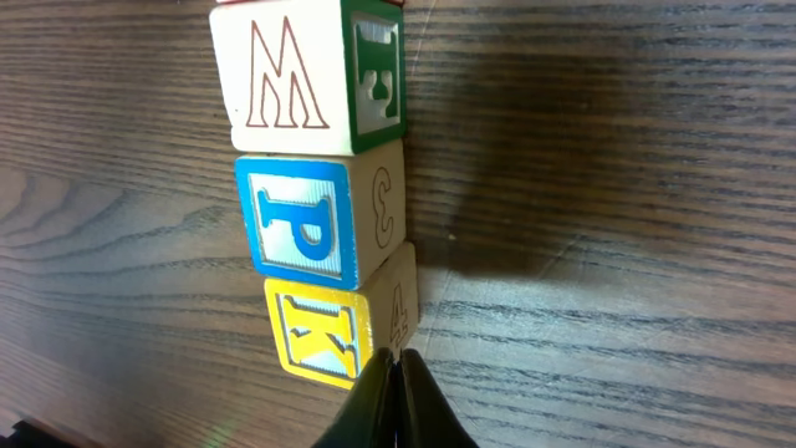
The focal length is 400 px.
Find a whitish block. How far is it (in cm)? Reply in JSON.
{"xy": [325, 204], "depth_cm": 8.6}
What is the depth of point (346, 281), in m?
0.092
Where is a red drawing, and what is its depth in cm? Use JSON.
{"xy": [277, 85], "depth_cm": 8.0}
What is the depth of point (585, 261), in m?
0.099
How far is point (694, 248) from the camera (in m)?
0.089
